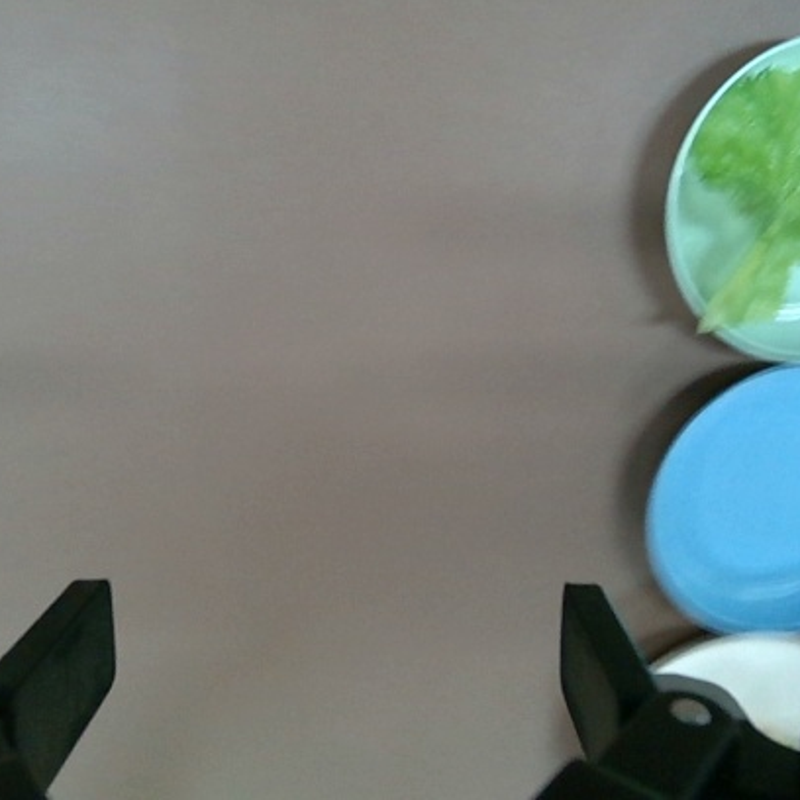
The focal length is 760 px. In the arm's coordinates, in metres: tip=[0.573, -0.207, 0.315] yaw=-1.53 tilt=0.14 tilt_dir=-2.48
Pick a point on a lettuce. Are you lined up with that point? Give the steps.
Lettuce: at (781, 148)
Spot straight below the gripper: (325, 335)
Offset right in the image ≈ 0.275 m
Offset up in the image ≈ 0.109 m
Image right, in the arm's axes = (cos(yaw), sin(yaw)) = (cos(-1.53), sin(-1.53)) = (0.041, -0.999)
Image up, in the arm's axes = (-sin(yaw), cos(yaw)) = (0.999, 0.041)
Move = offset right × image right + offset up × image up = 0.275 × (0.041, -0.999) + 0.109 × (0.999, 0.041) = (0.120, -0.270) m
Target = tip + move = (0.573, -0.207) + (0.120, -0.270) = (0.693, -0.477) m
Length of the move = √(0.120² + (-0.270)²) = 0.295 m
Lined up (within 0.02 m)? 0.295 ≥ 0.02, so no
